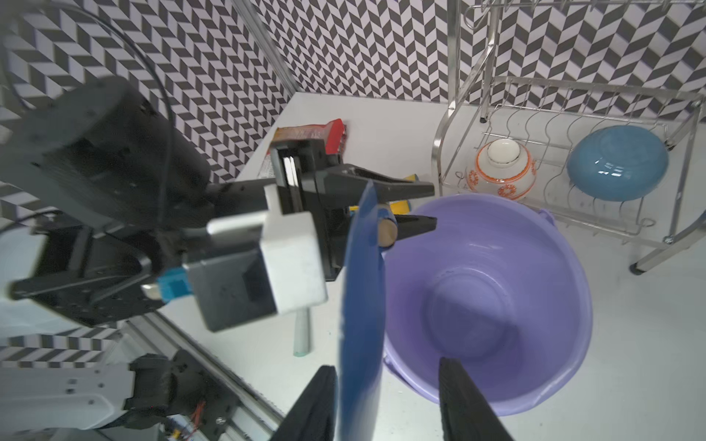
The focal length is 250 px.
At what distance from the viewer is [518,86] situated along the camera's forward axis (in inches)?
20.18

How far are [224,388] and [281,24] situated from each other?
0.790m

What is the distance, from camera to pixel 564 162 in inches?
18.15

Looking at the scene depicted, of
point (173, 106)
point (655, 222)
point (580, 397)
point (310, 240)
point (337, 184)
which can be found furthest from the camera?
point (173, 106)

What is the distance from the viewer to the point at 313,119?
2.391 ft

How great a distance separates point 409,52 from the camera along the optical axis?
0.554m

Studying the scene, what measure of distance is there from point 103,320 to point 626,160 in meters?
0.606

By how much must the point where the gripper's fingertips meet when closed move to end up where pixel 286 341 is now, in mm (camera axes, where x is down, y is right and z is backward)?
(144, -162, -368)

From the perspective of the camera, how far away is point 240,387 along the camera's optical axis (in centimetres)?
44.8

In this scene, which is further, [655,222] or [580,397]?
[655,222]

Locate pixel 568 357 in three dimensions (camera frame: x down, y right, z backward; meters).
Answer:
(0.099, 0.165, -0.208)

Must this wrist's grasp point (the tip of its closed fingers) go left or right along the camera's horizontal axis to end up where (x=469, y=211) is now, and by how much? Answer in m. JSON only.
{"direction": "right", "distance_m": 0.115}

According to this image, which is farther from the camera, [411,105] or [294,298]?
[411,105]

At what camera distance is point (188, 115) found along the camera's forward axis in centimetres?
60.9

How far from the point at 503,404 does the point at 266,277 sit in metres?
0.224

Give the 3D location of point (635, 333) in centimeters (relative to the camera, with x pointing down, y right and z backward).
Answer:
(12.9, 35.8, -33.4)

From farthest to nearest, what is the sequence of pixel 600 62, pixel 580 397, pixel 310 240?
pixel 600 62
pixel 580 397
pixel 310 240

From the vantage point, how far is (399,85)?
24.85 inches

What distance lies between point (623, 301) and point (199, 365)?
71.2 centimetres

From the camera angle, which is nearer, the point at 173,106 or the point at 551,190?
the point at 551,190

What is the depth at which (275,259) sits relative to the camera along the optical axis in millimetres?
93

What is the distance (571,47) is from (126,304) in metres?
0.692

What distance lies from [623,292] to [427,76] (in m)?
0.534

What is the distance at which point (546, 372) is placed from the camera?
22.2 cm

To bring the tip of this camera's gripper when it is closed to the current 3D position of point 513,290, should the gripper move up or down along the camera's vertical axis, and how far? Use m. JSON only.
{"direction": "down", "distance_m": 0.029}

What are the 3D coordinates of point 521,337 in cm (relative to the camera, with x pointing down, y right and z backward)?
(13.2, 19.9, -33.1)

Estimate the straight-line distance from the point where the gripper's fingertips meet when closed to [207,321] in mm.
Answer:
69
